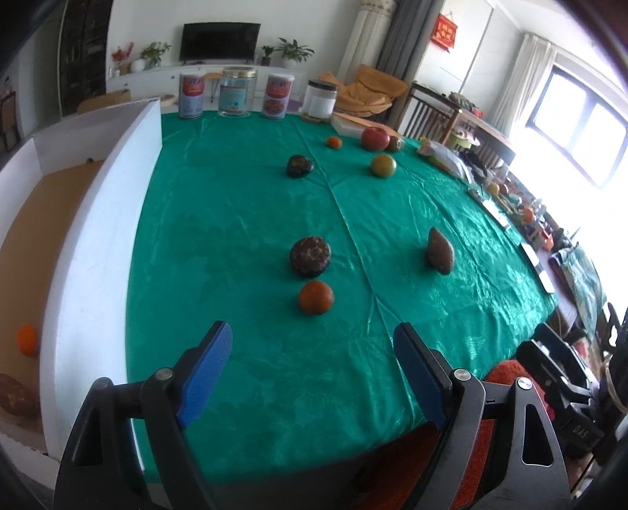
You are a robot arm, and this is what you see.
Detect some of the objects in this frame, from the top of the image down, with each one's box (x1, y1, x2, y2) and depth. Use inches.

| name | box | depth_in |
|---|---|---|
| clear glass jar | [218, 66, 257, 117] | 17.1 |
| red blue can | [261, 73, 294, 120] | 19.1 |
| clear glass jar | [301, 80, 338, 120] | 20.5 |
| red apple | [361, 127, 390, 151] | 19.7 |
| orange fruit | [326, 136, 342, 150] | 18.5 |
| yellow green fruit | [371, 154, 396, 178] | 16.6 |
| orange fruit | [298, 280, 334, 315] | 8.3 |

